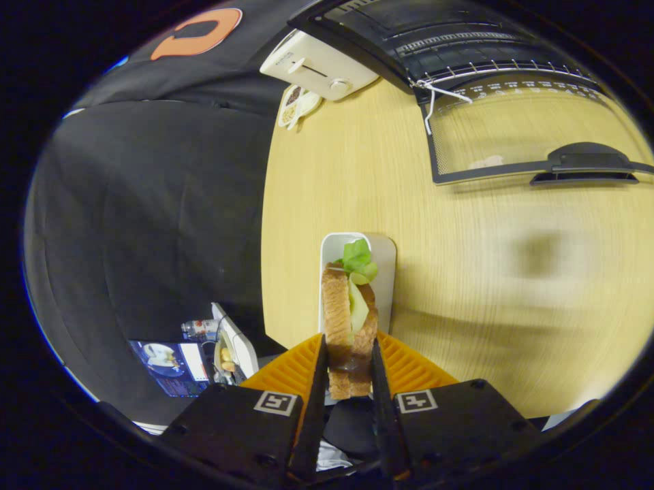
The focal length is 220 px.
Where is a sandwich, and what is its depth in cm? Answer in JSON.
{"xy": [348, 341], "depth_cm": 11.5}
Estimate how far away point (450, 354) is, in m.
0.163
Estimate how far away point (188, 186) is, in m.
0.544
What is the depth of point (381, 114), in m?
0.241
